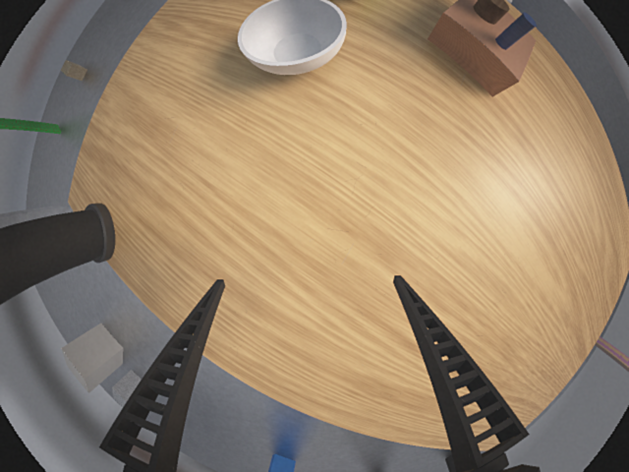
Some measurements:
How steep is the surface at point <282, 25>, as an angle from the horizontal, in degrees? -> 49
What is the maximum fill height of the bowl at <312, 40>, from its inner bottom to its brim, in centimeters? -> 4
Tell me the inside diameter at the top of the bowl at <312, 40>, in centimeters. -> 9
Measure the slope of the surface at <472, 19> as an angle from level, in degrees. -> 0
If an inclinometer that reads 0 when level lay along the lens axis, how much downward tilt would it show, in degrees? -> 79
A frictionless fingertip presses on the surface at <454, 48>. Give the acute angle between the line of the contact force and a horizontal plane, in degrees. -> 0
